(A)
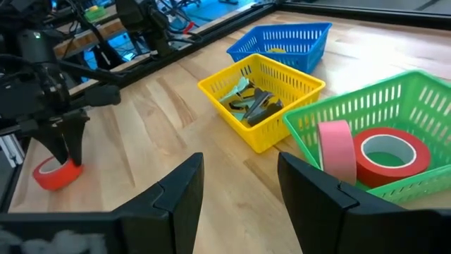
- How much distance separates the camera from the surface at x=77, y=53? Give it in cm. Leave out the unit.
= 130.3
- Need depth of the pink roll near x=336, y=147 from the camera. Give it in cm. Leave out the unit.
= 20.0
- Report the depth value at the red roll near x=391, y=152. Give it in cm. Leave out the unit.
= 22.8
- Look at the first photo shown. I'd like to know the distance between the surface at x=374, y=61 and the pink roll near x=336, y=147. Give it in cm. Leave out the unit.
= 25.0
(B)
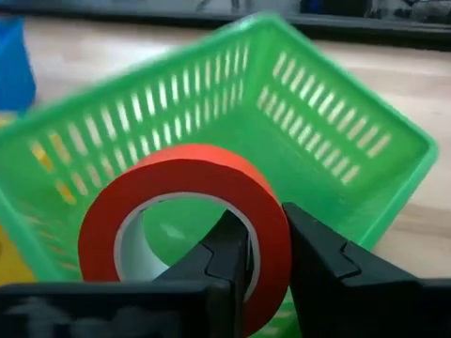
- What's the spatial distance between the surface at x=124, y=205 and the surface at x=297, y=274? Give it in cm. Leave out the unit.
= 5.3
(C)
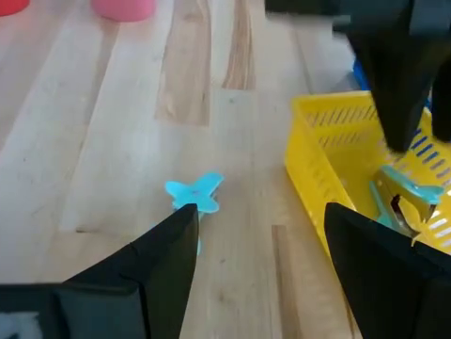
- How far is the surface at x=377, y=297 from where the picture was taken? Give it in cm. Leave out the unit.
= 7.7
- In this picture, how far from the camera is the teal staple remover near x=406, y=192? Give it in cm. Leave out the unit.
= 20.6
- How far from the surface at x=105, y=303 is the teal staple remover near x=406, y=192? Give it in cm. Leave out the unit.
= 21.5
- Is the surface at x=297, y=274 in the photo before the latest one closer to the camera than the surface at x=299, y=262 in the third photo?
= Yes.
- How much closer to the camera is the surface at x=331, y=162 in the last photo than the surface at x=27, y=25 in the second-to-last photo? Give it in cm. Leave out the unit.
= 16.7
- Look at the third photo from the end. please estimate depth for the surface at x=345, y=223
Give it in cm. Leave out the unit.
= 6.3
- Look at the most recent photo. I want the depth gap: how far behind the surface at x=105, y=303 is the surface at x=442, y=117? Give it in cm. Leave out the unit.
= 13.2
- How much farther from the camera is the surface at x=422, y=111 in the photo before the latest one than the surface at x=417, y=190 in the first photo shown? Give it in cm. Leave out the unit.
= 4.4
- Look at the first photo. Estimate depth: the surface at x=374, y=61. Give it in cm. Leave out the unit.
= 36.4
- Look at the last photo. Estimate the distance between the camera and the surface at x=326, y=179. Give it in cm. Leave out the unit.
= 17.7
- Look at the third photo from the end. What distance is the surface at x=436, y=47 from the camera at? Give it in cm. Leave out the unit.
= 34.8
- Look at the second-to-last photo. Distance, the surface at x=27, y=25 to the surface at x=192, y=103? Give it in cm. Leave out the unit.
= 37.8
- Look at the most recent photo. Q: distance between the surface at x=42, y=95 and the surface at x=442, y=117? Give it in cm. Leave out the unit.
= 27.3
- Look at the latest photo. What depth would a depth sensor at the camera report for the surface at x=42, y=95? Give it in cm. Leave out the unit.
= 23.0
